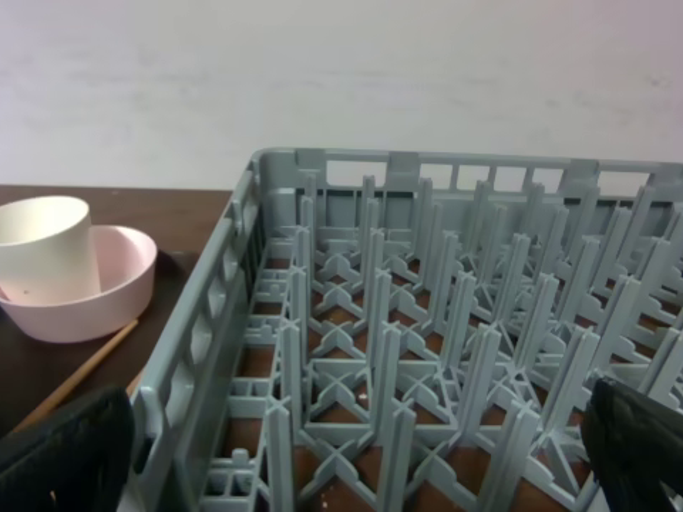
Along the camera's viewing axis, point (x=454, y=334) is 12 inches out.
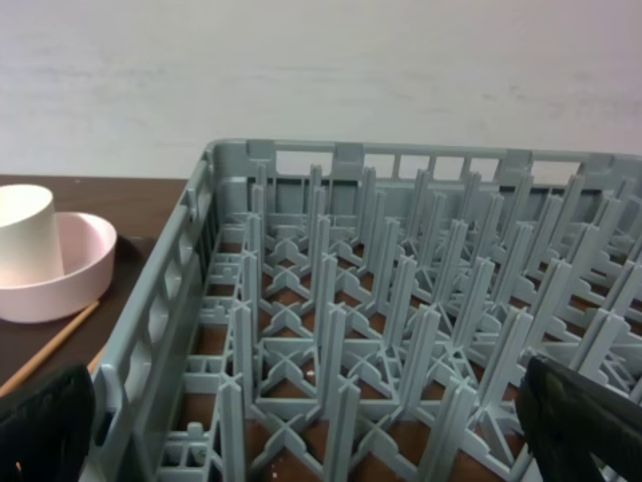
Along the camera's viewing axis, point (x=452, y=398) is 8 inches out.
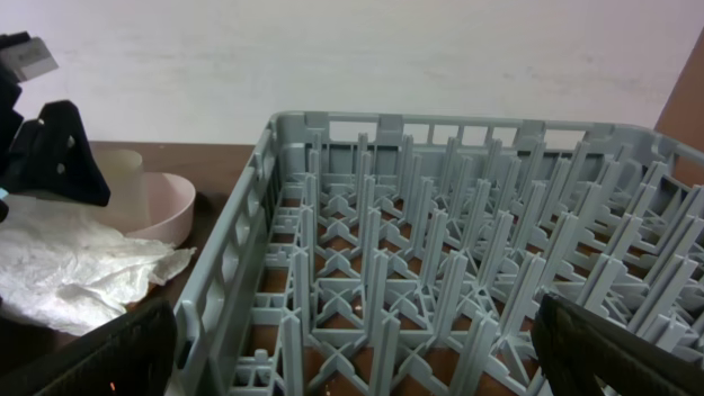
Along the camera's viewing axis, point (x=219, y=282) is 9 inches out.
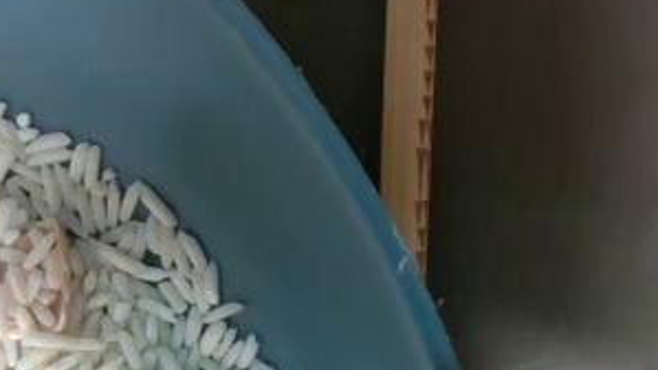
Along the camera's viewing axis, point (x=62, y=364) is 4 inches out.
